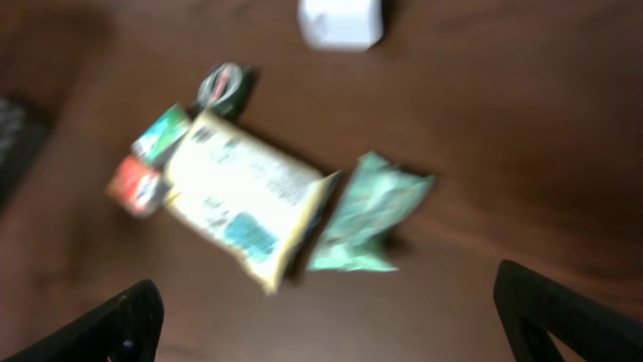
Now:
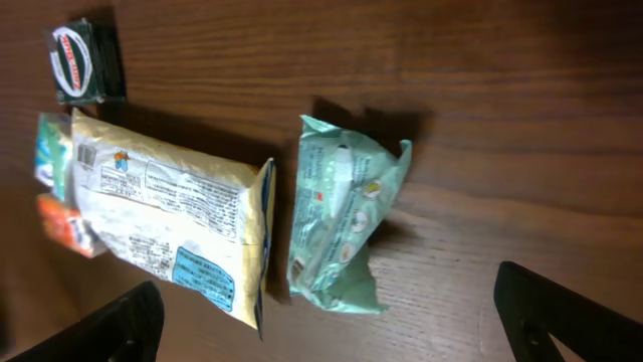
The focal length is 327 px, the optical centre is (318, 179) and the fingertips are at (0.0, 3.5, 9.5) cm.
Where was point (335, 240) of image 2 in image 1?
[371, 218]
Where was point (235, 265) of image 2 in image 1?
[288, 228]
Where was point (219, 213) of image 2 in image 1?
[290, 191]
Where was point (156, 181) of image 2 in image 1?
[252, 162]
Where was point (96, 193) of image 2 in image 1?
[195, 160]
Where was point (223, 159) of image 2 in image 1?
[305, 163]
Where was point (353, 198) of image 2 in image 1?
[392, 197]
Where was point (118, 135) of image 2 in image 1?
[235, 130]
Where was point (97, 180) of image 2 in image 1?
[202, 152]
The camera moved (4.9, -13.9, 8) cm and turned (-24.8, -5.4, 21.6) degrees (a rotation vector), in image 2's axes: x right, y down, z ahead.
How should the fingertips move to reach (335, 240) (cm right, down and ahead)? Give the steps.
In image 1: (371, 218)
Lens distortion: small
Corrected for the turn = (371, 218) rotated by (24.8, 5.4, -21.6) degrees = (390, 44)
Parallax in y = 44 - 240 = -196 px
Pixels from centre = 44 - 179 = -135 px
Depth = (focal length * move down - pixels from centre * move ahead) / parallax = (327 * (-13.9) - (-135) * 8) / (-196) = (-4545.3 - (-1080)) / (-196) = -3465.3 / (-196) = 17.7 cm
Right of the camera = (x - centre x) * depth / focal length = (335 - 318) * 17.7 / 327 = 0.9 cm
Down from the camera = (y - centre y) * depth / focal length = (240 - 179) * 17.7 / 327 = 3.3 cm
From the fingertips = (right, down, depth) - fingertips = (0.9, 3.3, 17.7) - (0.0, 3.5, 9.5) = (0.9, -0.2, 8.2) cm
Would the fingertips close on that exact spot? no
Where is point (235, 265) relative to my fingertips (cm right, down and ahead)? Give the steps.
In image 1: (288, 228)
Lens distortion: small
Corrected for the turn = (288, 228) rotated by (24.8, 5.4, -21.6) degrees = (312, 89)
Parallax in y = 89 - 265 = -176 px
Pixels from centre = 89 - 179 = -90 px
Depth = (focal length * move down - pixels from centre * move ahead) / parallax = (327 * (-13.9) - (-90) * 8) / (-176) = (-4545.3 - (-720)) / (-176) = -3825.3 / (-176) = 21.7 cm
Right of the camera = (x - centre x) * depth / focal length = (235 - 318) * 21.7 / 327 = -5.5 cm
Down from the camera = (y - centre y) * depth / focal length = (265 - 179) * 21.7 / 327 = 5.7 cm
From the fingertips = (right, down, depth) - fingertips = (-5.5, 5.7, 21.7) - (0.0, 3.5, 9.5) = (-5.5, 2.2, 12.2) cm
Would the fingertips close on that exact spot? no
